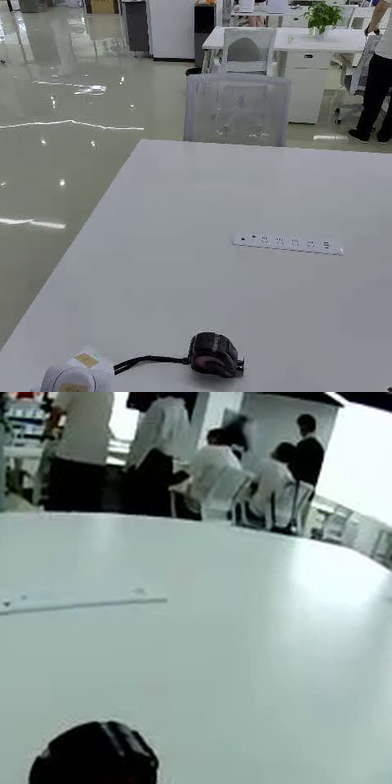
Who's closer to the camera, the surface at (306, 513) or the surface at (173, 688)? The surface at (173, 688).
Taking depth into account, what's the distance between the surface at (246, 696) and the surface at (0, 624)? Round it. Approx. 13 in.
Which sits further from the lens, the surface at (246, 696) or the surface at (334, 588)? The surface at (334, 588).
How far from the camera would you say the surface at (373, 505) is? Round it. Approx. 216 in.
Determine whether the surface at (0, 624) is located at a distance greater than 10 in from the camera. Yep.
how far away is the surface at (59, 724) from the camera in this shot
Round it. Approx. 14 in.
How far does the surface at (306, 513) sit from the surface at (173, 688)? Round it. Approx. 149 in.
